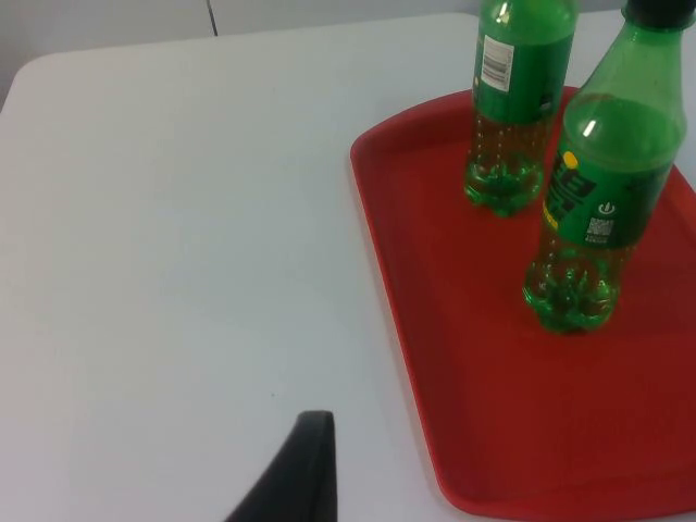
Going by depth from the camera, is the spot at (502, 430) the nearer one relative to the spot at (231, 215)?
Yes

Going by depth from the camera, is the spot at (25, 82) the nearer one relative to the spot at (174, 396)?
No

Going by depth from the camera, is the spot at (389, 502) the nearer one relative to the spot at (357, 103)?
Yes

Please tell me the depth of the spot at (41, 262) as seen from the camera. Roughly is fine. Spell it out.
Twenty-one inches

What's the 3D distance the spot at (174, 396) to the spot at (231, 215)? Roughly is fine. Spell it out.
Seven inches

